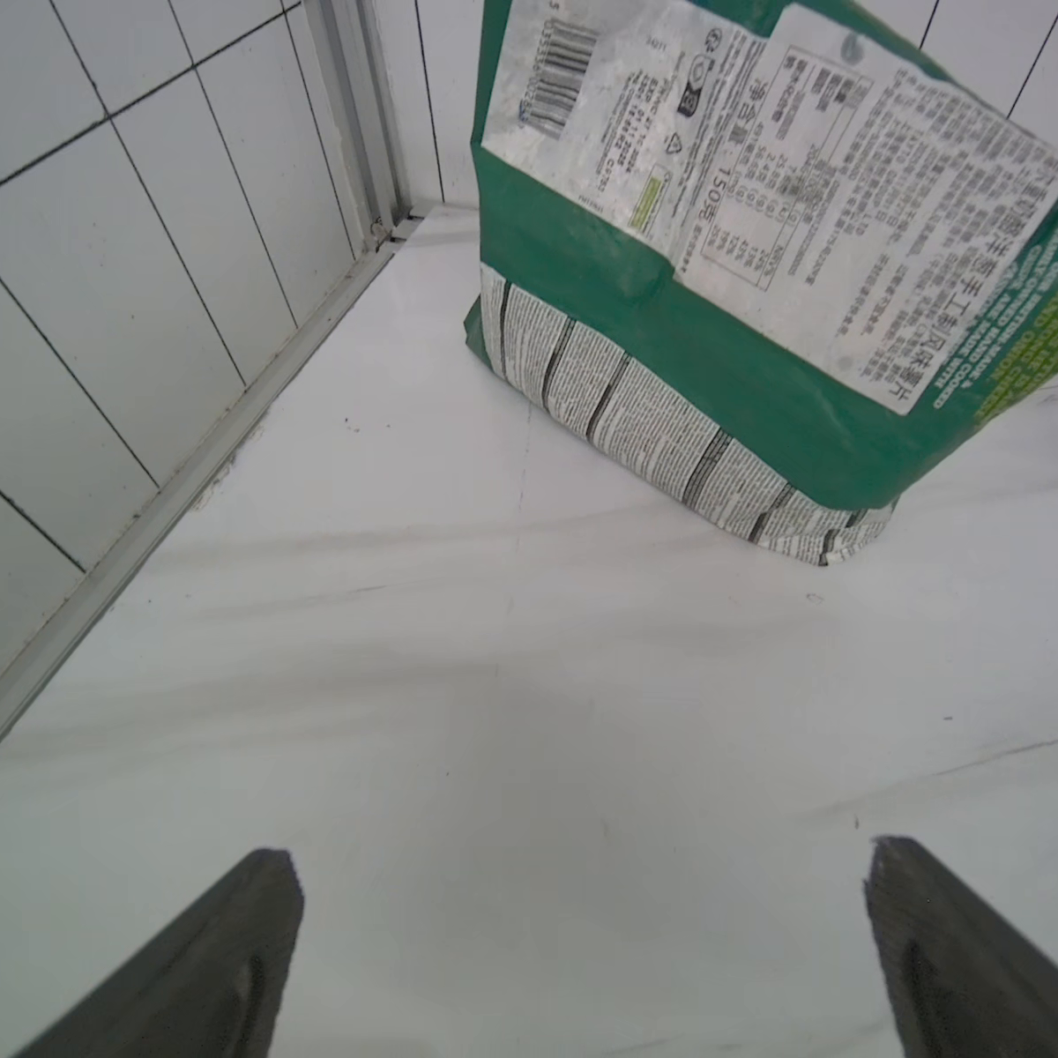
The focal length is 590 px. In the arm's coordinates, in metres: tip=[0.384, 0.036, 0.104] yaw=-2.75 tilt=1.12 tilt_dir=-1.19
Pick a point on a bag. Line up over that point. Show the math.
Bag: at (797, 262)
Where the gripper would land: (548, 932)
Offset right in the picture ≈ 0.074 m
Offset up in the picture ≈ 0.156 m
Picture right, in the arm's axes = (cos(yaw), sin(yaw)) = (cos(-2.75), sin(-2.75)) = (-0.924, -0.382)
Picture up, in the arm's axes = (-sin(yaw), cos(yaw)) = (0.382, -0.924)
Move = offset right × picture right + offset up × picture up = 0.074 × (-0.924, -0.382) + 0.156 × (0.382, -0.924) = (-0.009, -0.172) m
Goal = tip + move = (0.384, 0.036) + (-0.009, -0.172) = (0.375, -0.136) m
Distance to move = √((-0.009)² + (-0.172)²) = 0.172 m
Lined up before the move (within 0.02 m)? 0.172 ≥ 0.02, so no
